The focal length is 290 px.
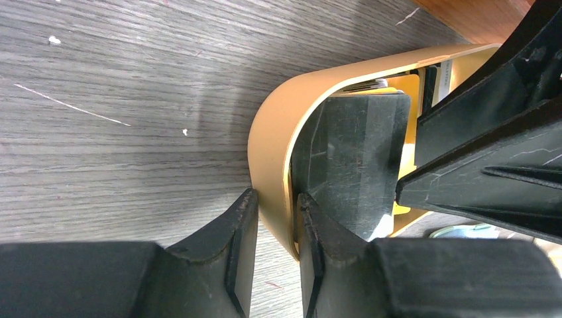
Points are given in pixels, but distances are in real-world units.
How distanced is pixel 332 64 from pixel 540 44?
0.310 ft

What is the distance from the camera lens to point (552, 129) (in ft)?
0.33

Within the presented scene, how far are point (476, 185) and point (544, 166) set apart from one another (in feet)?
0.08

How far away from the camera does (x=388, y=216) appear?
0.17m

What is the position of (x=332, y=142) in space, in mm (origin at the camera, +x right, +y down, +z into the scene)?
(25, -9, 138)

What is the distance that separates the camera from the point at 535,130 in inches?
4.02

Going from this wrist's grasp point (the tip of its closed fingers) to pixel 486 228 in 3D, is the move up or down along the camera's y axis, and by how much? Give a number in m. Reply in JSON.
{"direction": "down", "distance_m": 0.066}

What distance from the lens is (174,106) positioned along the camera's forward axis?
12.5 centimetres

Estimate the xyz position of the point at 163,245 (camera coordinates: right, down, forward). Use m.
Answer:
(-0.059, 0.042, 0.142)

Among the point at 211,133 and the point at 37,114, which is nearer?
the point at 37,114

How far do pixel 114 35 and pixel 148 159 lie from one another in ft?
0.17

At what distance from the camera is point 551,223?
11.8cm

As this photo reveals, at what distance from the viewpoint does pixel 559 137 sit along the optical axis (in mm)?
103

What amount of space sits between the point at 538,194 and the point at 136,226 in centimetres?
17.4

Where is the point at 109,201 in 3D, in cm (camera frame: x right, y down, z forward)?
(-7.4, 1.8, 12.3)

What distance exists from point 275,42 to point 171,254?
12.5cm

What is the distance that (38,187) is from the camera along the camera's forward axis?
0.11 m

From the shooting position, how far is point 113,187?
0.12 meters

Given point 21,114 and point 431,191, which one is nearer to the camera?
point 21,114

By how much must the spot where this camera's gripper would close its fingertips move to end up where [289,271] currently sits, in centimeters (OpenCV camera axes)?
(0.9, 5.9, 5.0)

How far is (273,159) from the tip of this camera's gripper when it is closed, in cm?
3.0

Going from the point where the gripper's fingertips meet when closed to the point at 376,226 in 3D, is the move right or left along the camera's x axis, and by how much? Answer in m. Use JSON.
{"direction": "right", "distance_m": 0.058}

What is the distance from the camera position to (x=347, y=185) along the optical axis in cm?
15.0

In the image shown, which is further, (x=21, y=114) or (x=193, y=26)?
(x=193, y=26)

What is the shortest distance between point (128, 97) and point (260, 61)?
6.2cm
